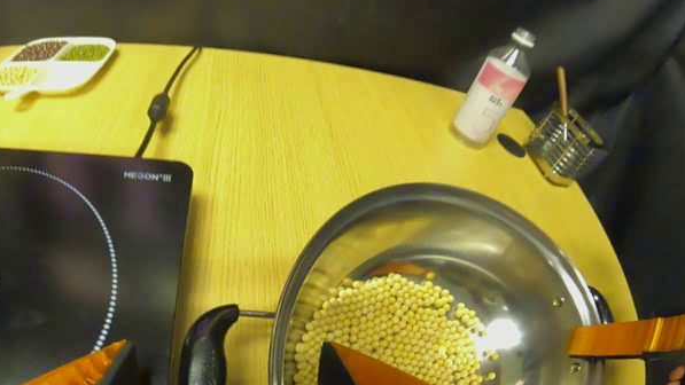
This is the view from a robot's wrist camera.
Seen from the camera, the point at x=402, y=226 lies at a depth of 0.286 meters.
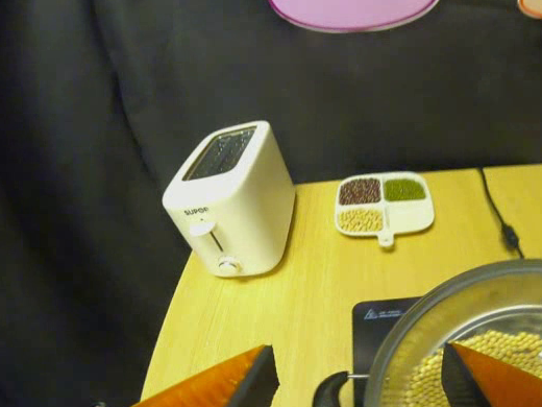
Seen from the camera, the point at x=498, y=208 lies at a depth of 0.472 meters.
